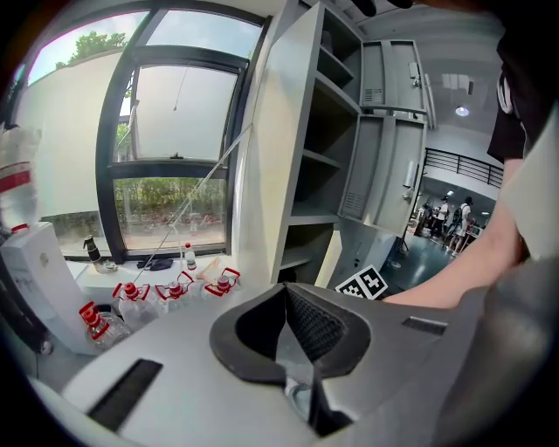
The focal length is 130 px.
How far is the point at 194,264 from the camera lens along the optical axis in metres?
0.788

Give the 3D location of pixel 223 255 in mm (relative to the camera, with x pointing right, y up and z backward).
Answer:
(-503, -295, -1062)

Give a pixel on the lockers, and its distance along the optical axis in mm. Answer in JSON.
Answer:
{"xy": [384, 131], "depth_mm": 348}

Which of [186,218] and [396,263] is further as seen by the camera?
[396,263]

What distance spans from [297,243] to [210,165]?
0.781 m

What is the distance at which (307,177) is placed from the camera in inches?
26.95

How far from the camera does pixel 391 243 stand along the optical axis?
1126 millimetres

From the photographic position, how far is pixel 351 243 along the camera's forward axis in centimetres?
69.3

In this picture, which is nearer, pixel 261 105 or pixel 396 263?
pixel 261 105

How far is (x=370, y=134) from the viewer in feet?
1.285

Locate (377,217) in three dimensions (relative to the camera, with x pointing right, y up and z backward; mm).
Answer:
(361, 13, -431)

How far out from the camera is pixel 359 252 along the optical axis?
2.697ft

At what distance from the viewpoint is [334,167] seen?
0.528 m

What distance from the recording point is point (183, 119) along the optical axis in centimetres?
72.4

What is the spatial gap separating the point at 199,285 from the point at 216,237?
1.759ft

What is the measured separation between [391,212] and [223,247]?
1171 mm

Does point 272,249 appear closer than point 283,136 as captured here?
No

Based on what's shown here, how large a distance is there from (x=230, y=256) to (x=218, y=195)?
518mm
